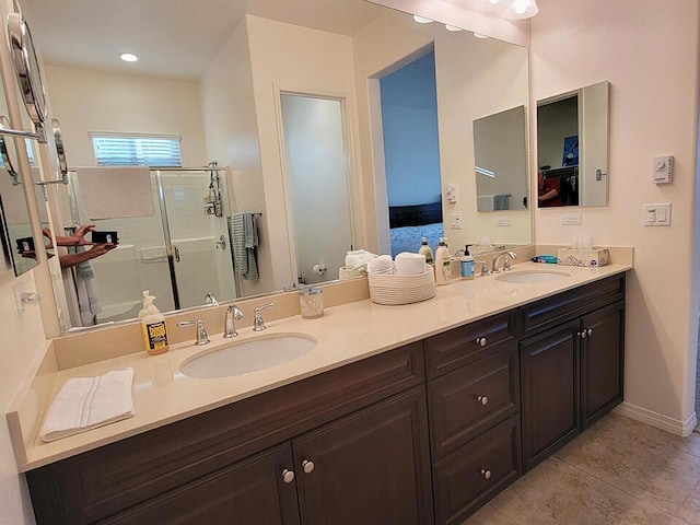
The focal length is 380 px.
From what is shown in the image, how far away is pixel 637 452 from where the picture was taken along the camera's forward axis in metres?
1.89

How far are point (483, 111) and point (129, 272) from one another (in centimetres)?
215

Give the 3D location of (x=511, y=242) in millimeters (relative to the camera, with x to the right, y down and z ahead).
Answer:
(1062, -133, 2516)

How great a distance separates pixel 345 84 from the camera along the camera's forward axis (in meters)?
1.77

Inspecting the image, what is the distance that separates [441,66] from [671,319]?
1832 mm

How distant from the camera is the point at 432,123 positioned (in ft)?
7.16

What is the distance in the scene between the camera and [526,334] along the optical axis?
1651 mm

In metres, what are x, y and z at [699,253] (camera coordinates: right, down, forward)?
(1.74, -0.05, 1.90)

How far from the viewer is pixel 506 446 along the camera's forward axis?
5.29 ft

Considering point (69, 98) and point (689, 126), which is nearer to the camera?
point (69, 98)

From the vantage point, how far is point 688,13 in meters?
1.74

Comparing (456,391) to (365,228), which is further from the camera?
(365,228)

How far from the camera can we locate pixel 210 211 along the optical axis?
4.78 feet

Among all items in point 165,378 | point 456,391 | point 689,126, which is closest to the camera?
point 165,378

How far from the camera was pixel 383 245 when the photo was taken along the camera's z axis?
1.96 metres

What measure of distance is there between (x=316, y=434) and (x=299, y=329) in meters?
0.44

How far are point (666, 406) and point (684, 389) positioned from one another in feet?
0.44

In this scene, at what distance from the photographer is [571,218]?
235cm

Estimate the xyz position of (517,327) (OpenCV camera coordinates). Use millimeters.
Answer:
(708, 274, 1611)

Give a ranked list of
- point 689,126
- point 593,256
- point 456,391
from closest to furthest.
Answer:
point 456,391 < point 689,126 < point 593,256

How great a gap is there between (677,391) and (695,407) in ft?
1.09

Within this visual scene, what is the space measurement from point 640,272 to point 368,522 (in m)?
1.89

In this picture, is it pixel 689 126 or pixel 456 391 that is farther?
pixel 689 126
